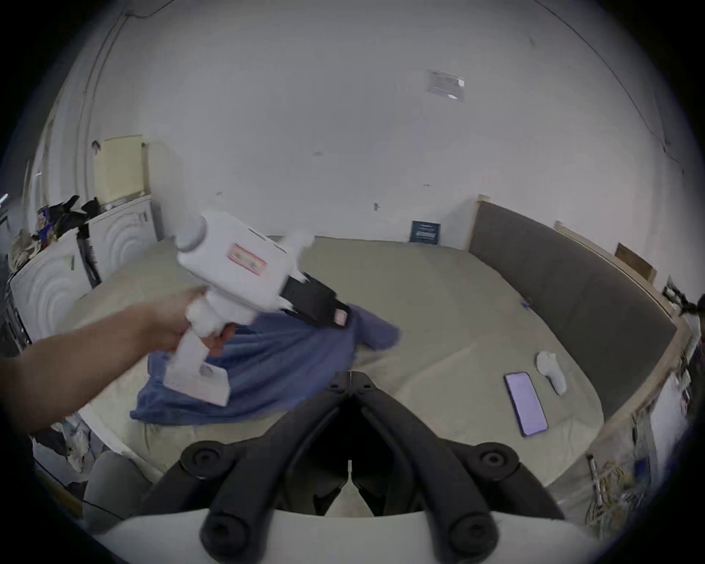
depth from camera for the spot at pixel (481, 401)
Measure in inches. 12.9 in
Depth estimate for the spot at pixel (192, 279), please. Measure in inches. 25.3 in
Are the camera and the spot at pixel (510, 215) separated by more than 50 in? True or false? False
the camera and the spot at pixel (398, 160) less than 70 in apart? True or false? True
What's the camera depth reading for the spot at pixel (206, 154), in inches? 36.7 in
